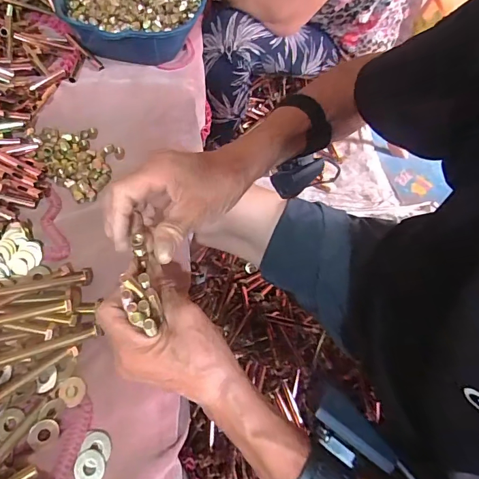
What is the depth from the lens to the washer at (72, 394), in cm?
36.2
